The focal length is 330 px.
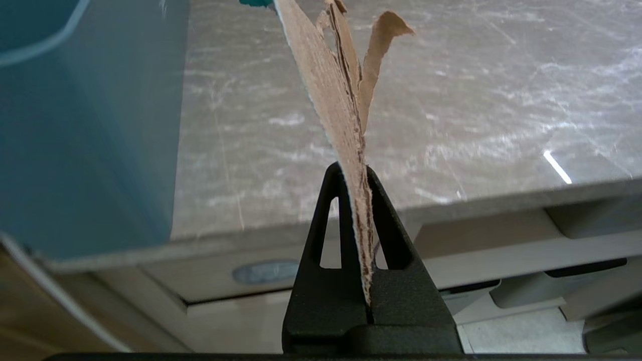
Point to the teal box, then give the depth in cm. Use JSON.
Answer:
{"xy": [86, 126], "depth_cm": 17.2}

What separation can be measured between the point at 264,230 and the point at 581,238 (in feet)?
2.80

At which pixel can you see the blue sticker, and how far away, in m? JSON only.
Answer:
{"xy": [265, 272], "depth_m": 0.481}

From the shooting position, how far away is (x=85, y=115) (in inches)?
6.65

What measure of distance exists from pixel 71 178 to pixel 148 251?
0.380 feet

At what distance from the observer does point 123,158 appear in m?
0.20

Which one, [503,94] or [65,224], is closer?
[65,224]

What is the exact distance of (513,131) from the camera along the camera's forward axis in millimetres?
392

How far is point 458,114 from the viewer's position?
16.06 inches

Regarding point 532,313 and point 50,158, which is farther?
point 532,313

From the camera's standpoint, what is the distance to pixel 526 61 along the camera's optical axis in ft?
1.62

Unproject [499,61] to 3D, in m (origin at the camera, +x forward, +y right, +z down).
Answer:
(0.491, 0.271, -0.186)

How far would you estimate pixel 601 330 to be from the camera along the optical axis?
40.01 inches

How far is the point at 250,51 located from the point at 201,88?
0.354ft

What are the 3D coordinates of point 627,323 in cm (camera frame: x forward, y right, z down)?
(94.3, 89.2, 40.7)

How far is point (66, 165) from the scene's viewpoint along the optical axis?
0.608ft

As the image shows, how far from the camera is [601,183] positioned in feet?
1.15

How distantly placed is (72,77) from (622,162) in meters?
0.50
